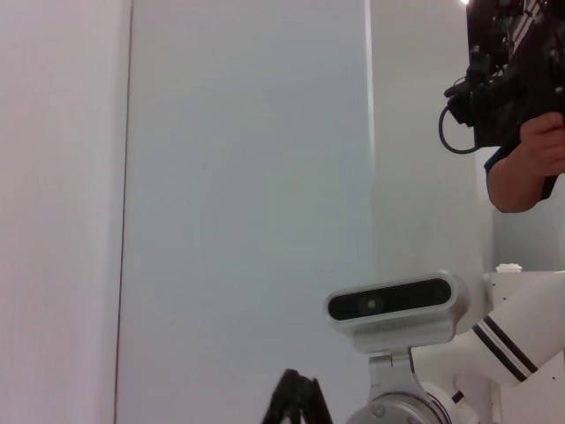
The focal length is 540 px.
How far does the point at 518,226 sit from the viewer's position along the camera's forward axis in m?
3.188

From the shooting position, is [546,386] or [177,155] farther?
[546,386]

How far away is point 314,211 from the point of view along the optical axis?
78.0 cm

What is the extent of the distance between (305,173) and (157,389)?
1.258 ft

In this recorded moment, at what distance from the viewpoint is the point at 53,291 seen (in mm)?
655

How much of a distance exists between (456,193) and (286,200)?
113.0cm

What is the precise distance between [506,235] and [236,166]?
2900mm

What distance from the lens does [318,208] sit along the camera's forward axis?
78.0 centimetres

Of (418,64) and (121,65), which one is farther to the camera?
(418,64)

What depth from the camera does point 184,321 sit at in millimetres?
796

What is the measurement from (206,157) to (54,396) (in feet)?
1.265

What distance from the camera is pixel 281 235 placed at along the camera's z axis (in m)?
0.785

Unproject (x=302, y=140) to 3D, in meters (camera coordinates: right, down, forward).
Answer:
(0.038, -0.110, 0.799)

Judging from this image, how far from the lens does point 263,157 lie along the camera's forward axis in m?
0.807

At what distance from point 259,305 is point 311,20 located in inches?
17.18

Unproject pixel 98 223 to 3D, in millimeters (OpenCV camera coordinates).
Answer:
(-253, 12, 768)

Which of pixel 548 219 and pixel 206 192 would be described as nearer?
pixel 206 192

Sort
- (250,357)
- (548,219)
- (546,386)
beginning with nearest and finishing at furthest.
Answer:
(250,357), (546,386), (548,219)

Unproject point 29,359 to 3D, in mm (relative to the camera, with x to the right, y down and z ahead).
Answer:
(-275, 161, 606)

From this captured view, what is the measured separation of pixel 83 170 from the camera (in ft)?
2.428

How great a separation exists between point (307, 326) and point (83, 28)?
528 mm

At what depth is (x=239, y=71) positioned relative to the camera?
835 mm

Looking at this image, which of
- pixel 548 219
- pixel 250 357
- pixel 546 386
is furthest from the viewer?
pixel 548 219
